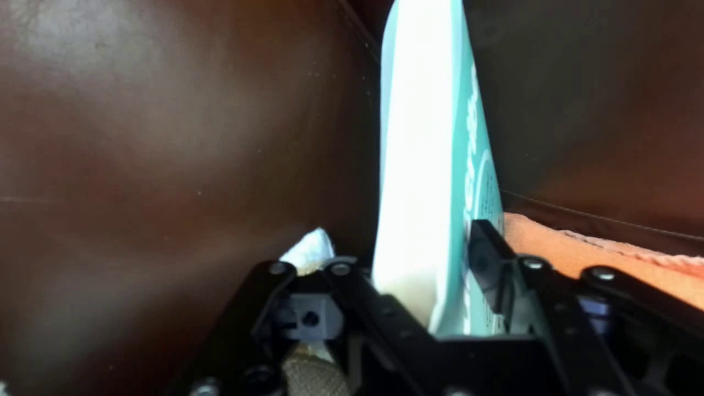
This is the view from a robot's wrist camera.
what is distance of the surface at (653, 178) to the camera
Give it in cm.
It's about 23.2 centimeters away.
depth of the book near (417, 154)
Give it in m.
Roughly 0.135 meters.
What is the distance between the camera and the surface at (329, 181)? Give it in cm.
Approximately 19.9 centimeters.
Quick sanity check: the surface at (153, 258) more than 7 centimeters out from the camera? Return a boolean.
True
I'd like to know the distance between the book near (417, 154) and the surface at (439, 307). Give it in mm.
About 50 millimeters, straight-line.
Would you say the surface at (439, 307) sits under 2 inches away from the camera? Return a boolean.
False
